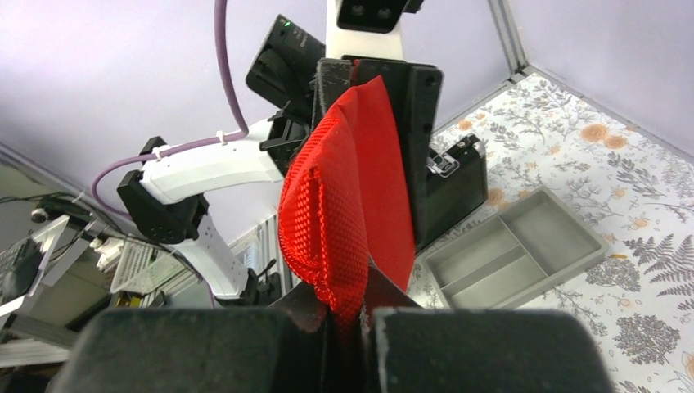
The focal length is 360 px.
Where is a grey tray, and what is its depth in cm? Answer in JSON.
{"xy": [534, 246], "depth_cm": 55.5}
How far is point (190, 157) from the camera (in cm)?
41.9
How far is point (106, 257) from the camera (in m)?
1.453
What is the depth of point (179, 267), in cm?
113.9
